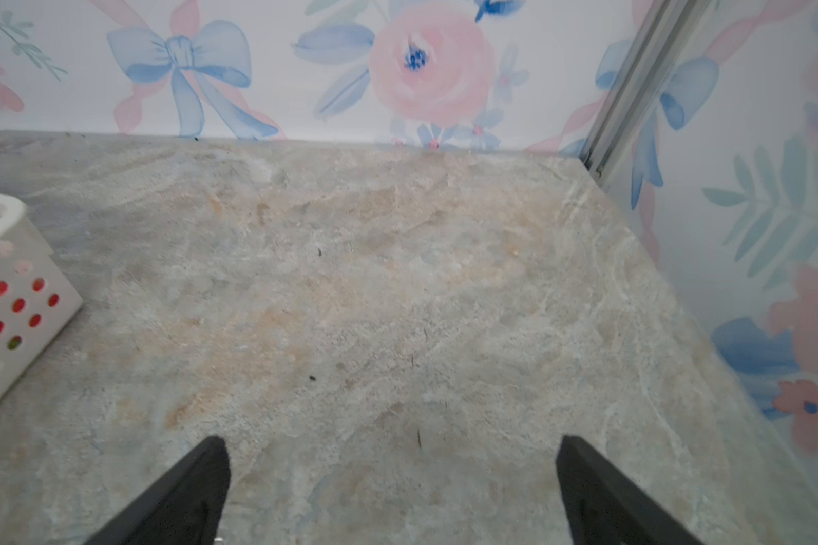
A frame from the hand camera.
Test item: indicate whether the white basket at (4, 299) is located left or right of the gripper. Tell me briefly.
Answer: Pretty sure it's left.
How far ahead, along the approach direction, is the white basket from the gripper fingers in millimetres? A rough figure will do. Tell me briefly.
Answer: Looks like 102 millimetres.
